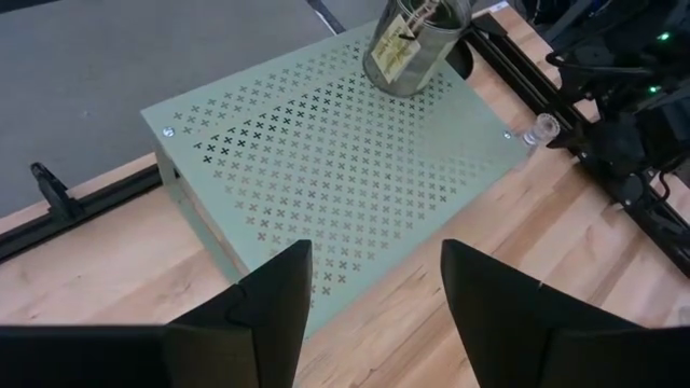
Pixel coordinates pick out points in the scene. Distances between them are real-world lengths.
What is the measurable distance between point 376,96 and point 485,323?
318mm

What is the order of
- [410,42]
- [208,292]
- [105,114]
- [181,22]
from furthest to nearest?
[181,22] → [105,114] → [208,292] → [410,42]

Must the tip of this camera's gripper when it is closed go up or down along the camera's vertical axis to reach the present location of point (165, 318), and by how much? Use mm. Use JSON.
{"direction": "down", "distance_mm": 110}

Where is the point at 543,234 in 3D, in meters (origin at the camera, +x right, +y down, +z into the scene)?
(0.316, 0.060, 0.559)

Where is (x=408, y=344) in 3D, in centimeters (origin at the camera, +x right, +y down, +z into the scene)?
(7.8, 19.0, 44.8)

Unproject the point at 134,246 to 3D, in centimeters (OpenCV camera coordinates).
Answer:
(-23.8, 5.5, 38.6)

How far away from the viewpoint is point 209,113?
0.305 meters

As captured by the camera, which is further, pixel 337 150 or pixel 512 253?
pixel 512 253

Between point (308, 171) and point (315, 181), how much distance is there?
0.41 inches

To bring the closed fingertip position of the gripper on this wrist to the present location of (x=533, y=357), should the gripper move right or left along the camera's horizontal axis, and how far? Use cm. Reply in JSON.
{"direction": "right", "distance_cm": 2.4}

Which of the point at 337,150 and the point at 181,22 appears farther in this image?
the point at 181,22

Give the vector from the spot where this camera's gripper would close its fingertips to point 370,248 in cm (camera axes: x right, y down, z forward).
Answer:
(1.0, 2.7, 20.4)

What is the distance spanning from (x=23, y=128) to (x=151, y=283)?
1.251m

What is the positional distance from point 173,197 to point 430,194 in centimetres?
29.8

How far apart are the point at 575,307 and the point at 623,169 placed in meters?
0.679

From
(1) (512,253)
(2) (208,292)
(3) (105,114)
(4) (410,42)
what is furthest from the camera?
(3) (105,114)

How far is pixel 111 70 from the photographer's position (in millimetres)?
1382

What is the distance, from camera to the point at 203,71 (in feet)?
4.963

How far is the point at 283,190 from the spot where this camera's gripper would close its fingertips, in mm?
206

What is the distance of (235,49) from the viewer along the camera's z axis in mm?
1621

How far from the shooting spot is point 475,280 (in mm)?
83

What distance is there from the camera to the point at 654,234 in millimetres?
622

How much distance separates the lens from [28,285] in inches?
13.50

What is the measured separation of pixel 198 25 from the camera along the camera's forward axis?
5.280 ft

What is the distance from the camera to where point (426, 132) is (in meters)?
0.369

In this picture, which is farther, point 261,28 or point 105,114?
point 261,28
